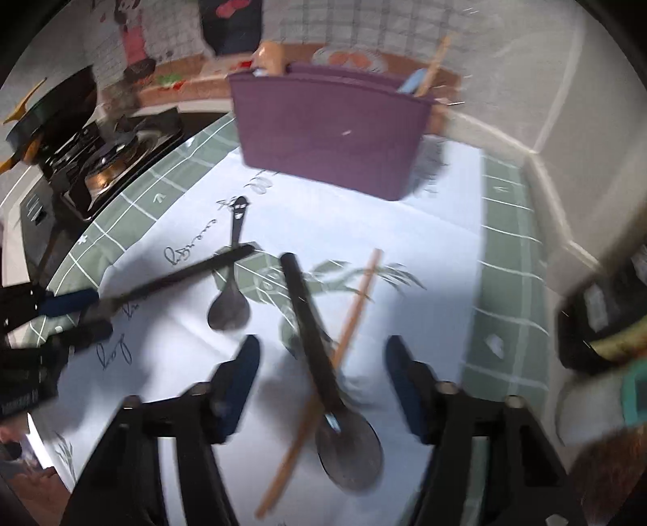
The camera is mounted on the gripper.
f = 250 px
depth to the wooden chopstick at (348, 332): 16.1 cm.
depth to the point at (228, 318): 16.2 cm.
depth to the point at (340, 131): 18.3 cm.
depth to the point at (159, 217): 21.2 cm.
